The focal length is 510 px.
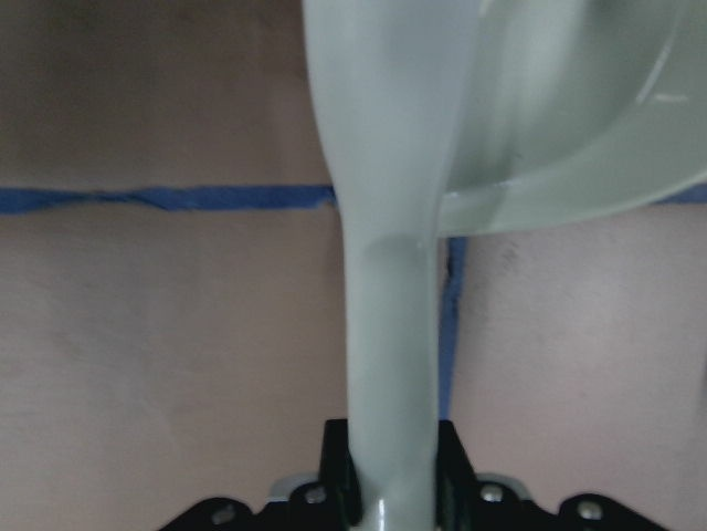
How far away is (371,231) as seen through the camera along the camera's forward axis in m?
0.13

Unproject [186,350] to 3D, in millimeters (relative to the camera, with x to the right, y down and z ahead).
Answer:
(-72, 35, 217)

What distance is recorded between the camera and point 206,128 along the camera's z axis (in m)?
0.20

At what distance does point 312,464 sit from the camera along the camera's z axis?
0.809ft

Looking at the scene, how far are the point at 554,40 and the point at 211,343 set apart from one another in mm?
192

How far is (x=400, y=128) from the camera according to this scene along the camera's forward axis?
4.98 inches

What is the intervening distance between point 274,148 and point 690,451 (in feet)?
1.00

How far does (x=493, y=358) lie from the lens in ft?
0.84

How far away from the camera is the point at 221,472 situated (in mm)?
235

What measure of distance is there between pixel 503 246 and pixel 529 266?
0.02 meters

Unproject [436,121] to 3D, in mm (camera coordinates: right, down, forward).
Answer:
(20, -36, 127)

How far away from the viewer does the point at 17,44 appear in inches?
6.89

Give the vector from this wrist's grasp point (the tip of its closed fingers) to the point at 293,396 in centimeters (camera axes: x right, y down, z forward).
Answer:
(-4.1, 0.2, 7.5)

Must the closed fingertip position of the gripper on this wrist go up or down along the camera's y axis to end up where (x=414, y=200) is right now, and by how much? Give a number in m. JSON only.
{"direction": "up", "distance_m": 0.074}

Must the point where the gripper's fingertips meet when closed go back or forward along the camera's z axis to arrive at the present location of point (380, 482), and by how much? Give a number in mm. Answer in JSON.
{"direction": "back", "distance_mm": 34}

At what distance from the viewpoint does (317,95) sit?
0.13 metres

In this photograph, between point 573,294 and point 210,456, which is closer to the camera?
point 210,456

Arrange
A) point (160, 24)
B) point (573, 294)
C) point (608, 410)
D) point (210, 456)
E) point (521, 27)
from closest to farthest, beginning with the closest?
point (160, 24) → point (521, 27) → point (210, 456) → point (573, 294) → point (608, 410)

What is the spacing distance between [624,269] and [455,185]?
110mm

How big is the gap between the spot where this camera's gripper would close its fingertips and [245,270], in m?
0.10

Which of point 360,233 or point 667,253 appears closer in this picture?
point 360,233

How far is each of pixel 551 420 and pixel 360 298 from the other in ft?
0.65

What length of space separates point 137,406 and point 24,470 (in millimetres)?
52

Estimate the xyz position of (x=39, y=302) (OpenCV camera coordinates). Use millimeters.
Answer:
(-122, 13, 197)

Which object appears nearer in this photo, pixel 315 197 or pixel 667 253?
pixel 315 197

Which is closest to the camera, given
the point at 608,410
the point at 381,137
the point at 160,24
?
the point at 381,137

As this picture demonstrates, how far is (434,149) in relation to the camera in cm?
12.8
